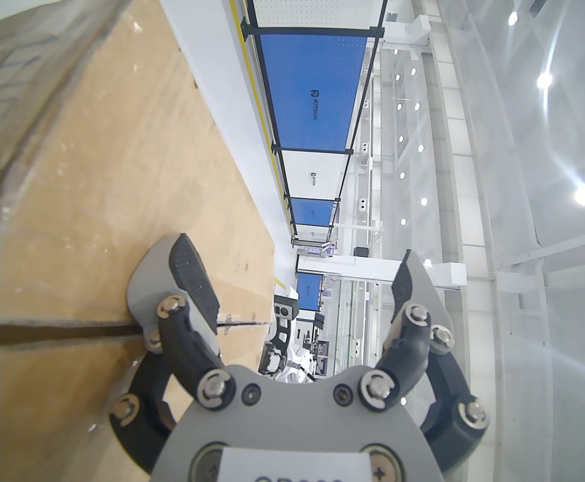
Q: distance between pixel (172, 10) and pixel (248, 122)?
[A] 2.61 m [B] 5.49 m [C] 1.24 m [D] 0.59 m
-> C
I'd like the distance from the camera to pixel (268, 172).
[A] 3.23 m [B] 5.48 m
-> A
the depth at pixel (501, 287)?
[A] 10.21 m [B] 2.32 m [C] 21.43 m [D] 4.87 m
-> D
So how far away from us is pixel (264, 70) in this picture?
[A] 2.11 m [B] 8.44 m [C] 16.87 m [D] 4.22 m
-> A
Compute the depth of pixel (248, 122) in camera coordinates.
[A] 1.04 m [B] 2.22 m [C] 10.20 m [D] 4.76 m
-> B
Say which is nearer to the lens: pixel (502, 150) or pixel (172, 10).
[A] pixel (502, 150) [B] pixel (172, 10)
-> B
